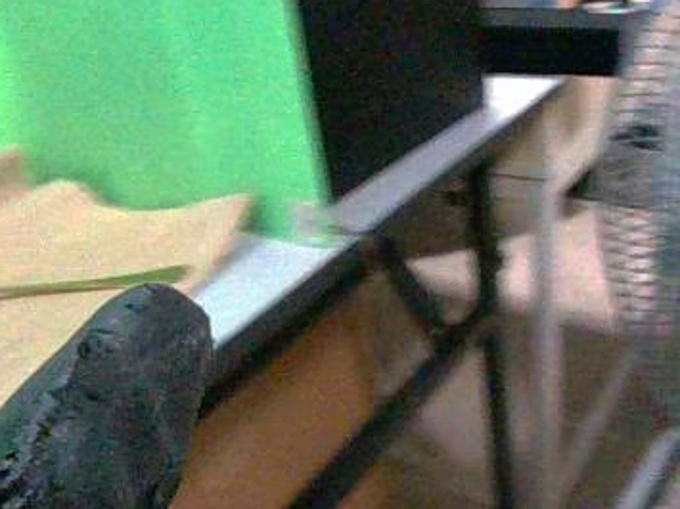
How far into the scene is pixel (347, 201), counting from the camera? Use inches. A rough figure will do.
Approximately 18 inches.
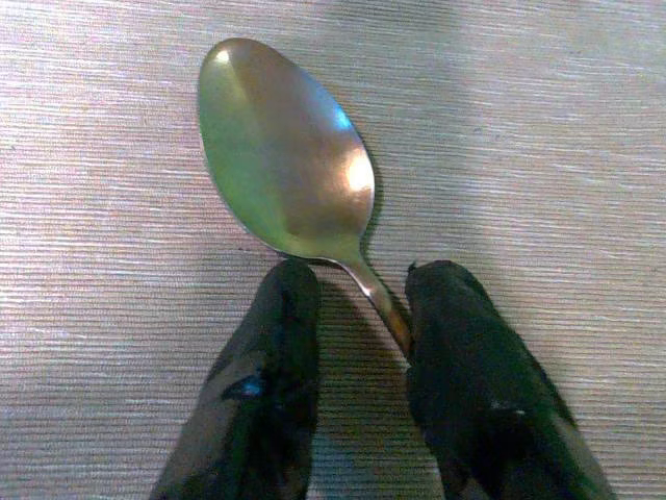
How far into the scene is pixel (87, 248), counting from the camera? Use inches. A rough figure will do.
Approximately 4 inches.
